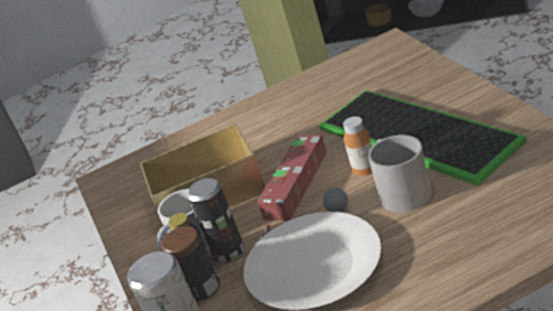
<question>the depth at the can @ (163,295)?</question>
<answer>1.17 m</answer>
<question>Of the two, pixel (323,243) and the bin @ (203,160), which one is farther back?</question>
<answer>the bin @ (203,160)</answer>
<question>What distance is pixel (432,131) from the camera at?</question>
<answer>1.43 m</answer>
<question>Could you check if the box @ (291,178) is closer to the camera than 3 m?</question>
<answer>yes</answer>
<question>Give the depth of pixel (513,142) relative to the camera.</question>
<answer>1.35 m</answer>
